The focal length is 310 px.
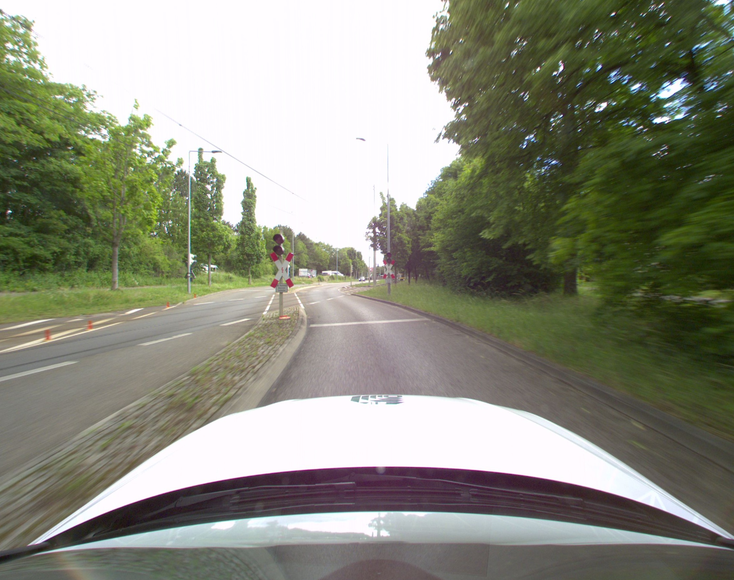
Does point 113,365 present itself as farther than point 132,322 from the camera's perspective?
No

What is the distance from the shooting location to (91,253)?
68.2 feet

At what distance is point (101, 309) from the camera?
14247 mm

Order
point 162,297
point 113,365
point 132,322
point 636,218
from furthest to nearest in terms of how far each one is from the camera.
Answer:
1. point 162,297
2. point 132,322
3. point 113,365
4. point 636,218

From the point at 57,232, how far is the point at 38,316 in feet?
32.4

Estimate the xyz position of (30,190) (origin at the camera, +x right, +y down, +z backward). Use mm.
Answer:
(-22100, -6521, -20865)

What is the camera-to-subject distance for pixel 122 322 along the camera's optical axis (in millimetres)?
11265

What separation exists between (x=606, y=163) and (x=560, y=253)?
128cm

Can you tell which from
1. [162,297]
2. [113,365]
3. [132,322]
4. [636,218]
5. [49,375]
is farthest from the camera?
[162,297]

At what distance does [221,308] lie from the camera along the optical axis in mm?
16155

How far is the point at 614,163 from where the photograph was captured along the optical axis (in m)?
3.81

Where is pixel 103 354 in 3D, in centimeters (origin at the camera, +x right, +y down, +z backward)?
(-555, 134, -682)

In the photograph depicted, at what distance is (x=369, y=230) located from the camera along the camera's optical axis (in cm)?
2829

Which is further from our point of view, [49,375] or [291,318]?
[291,318]

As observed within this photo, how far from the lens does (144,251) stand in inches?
1037

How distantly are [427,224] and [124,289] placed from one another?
3151 centimetres

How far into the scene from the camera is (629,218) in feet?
13.9

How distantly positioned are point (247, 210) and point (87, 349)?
34198 mm

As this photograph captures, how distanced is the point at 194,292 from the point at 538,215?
2220 centimetres

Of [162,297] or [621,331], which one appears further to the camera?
[162,297]

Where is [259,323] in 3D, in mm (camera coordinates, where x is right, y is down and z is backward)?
(-3452, 1056, -10293)

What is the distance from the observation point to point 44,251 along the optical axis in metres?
17.6

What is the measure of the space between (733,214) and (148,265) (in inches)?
1322
